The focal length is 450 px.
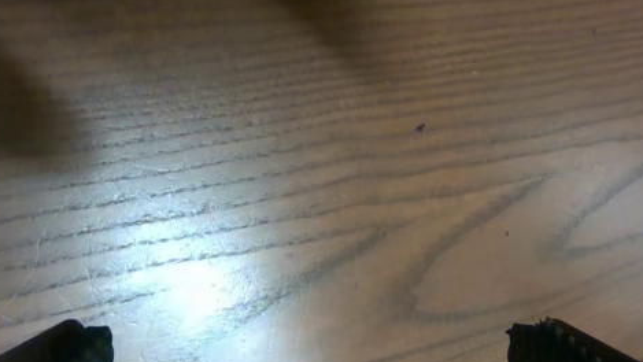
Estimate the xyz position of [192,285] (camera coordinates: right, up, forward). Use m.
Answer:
(-0.045, -0.037, 0.156)

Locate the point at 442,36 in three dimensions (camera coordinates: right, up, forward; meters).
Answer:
(0.043, 0.052, 0.161)

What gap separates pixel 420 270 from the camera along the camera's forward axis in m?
0.200

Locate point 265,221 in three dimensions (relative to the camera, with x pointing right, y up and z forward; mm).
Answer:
(-20, -14, 158)

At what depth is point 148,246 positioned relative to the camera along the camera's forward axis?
0.471 ft

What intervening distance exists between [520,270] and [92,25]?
218 mm

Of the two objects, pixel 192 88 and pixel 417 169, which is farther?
pixel 417 169

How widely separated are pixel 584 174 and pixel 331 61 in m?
0.155

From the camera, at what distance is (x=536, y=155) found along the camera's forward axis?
0.204m

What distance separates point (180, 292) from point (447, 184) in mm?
114

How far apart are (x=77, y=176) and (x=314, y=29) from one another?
0.084 m

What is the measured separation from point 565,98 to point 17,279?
0.221 metres

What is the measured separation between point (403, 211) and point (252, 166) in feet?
0.225

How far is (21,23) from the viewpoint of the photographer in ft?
0.359

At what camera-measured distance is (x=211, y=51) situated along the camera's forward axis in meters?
0.130

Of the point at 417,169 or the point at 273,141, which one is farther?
the point at 417,169

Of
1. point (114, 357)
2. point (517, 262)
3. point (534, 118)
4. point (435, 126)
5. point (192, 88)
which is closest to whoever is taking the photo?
point (192, 88)

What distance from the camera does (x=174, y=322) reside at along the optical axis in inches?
6.23

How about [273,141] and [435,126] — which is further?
[435,126]

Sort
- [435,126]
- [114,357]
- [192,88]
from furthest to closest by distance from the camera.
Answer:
1. [435,126]
2. [114,357]
3. [192,88]

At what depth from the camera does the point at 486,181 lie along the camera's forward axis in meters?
0.197

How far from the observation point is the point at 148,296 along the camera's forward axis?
150 mm

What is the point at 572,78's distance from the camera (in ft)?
0.643
